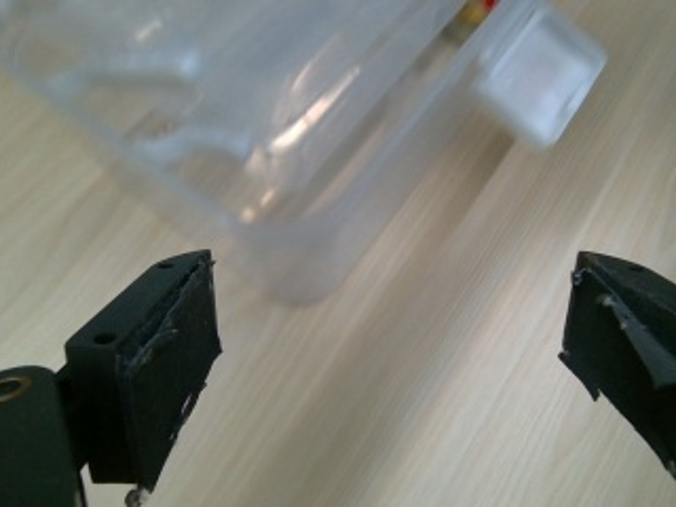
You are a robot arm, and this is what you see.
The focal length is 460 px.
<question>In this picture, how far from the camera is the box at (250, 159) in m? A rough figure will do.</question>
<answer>Approximately 0.30 meters</answer>
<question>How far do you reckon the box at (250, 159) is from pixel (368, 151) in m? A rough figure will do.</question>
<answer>Approximately 0.08 meters</answer>
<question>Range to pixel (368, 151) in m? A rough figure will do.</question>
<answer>Approximately 0.30 meters</answer>
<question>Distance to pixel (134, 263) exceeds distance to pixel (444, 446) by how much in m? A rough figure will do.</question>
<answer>Approximately 0.04 meters</answer>
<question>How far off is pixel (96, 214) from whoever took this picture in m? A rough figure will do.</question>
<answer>Approximately 0.28 meters</answer>
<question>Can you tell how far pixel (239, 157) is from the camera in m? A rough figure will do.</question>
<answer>Approximately 0.30 meters</answer>
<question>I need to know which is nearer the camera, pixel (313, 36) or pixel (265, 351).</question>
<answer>Pixel (265, 351)</answer>
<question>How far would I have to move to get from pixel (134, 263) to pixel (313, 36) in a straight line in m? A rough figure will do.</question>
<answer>Approximately 0.21 meters</answer>
